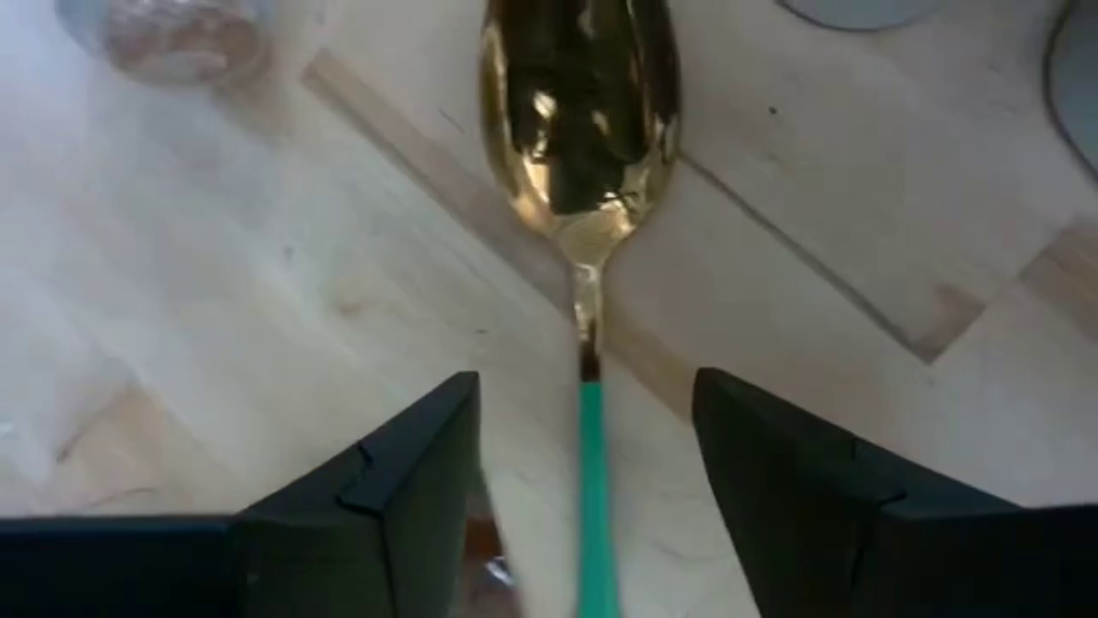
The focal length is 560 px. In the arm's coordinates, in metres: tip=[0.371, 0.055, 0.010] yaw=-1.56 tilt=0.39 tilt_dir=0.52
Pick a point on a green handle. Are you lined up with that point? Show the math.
Green handle: pixel (594, 483)
Going straight down, the gripper lands at: (606, 387)
Offset right in the picture ≈ -0.002 m
Offset up in the picture ≈ -0.022 m
Picture right, in the arm's axes = (cos(yaw), sin(yaw)) = (cos(-1.56), sin(-1.56)) = (0.011, -1.000)
Picture up, in the arm's axes = (-sin(yaw), cos(yaw)) = (1.000, 0.011)
Move = offset right · picture right + offset up · picture up = -0.002 · (0.011, -1.000) + (-0.022) · (1.000, 0.011) = (-0.022, 0.002) m
Target = tip + move = (0.371, 0.055) + (-0.022, 0.002) = (0.349, 0.057) m
Length of the move = √((-0.022)² + 0.002²) = 0.022 m
Lined up (within 0.02 m)? 0.022 ≥ 0.02, so no
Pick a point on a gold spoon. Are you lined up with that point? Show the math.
Gold spoon: pixel (579, 103)
Going straight down, the gripper lands at: (606, 387)
Offset right in the picture ≈ -0.004 m
Offset up in the picture ≈ 0.059 m
Picture right, in the arm's axes = (cos(yaw), sin(yaw)) = (cos(-1.56), sin(-1.56)) = (0.011, -1.000)
Picture up, in the arm's axes = (-sin(yaw), cos(yaw)) = (1.000, 0.011)
Move = offset right · picture right + offset up · picture up = -0.004 · (0.011, -1.000) + 0.059 · (1.000, 0.011) = (0.059, 0.005) m
Target = tip + move = (0.371, 0.055) + (0.059, 0.005) = (0.430, 0.060) m
Length of the move = √(0.059² + 0.005²) = 0.059 m
Lined up (within 0.02 m)? 0.059 ≥ 0.02, so no
